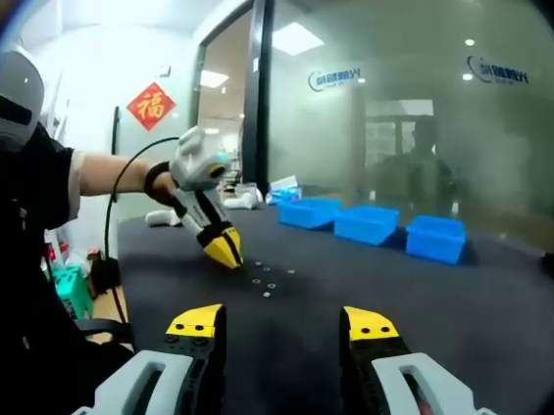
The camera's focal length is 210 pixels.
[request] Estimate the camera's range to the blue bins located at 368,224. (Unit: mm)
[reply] 385 millimeters or so.
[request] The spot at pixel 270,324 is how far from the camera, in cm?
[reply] Roughly 17.7 centimeters from the viewpoint.
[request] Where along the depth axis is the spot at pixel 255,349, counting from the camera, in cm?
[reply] The camera is 14.3 centimeters from the spot at pixel 255,349.
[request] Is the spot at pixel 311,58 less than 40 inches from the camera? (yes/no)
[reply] yes
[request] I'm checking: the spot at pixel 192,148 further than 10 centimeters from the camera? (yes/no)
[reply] yes
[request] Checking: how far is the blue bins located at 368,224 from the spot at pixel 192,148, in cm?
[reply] Just about 34.1 centimeters.
